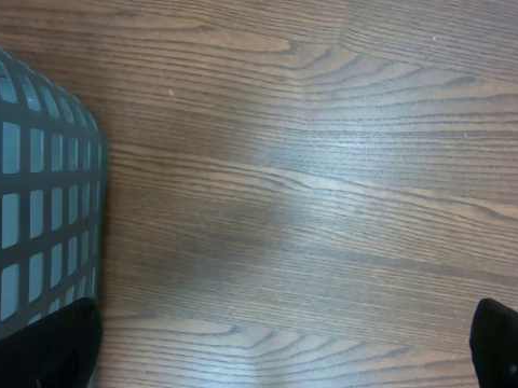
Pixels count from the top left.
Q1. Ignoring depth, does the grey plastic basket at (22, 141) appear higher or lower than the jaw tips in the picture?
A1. higher

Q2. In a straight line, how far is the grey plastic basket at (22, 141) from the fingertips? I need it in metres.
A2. 0.167 metres

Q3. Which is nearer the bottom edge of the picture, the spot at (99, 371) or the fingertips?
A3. the spot at (99, 371)

